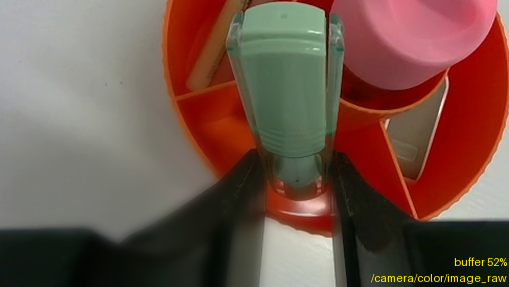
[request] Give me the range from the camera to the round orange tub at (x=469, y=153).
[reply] approx. 184 millimeters
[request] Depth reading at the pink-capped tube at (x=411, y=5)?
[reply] approx. 111 millimeters
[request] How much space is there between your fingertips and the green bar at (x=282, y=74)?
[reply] approx. 57 millimeters
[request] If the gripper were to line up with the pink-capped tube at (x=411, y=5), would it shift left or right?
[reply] right
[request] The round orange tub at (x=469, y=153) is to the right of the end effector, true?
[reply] yes
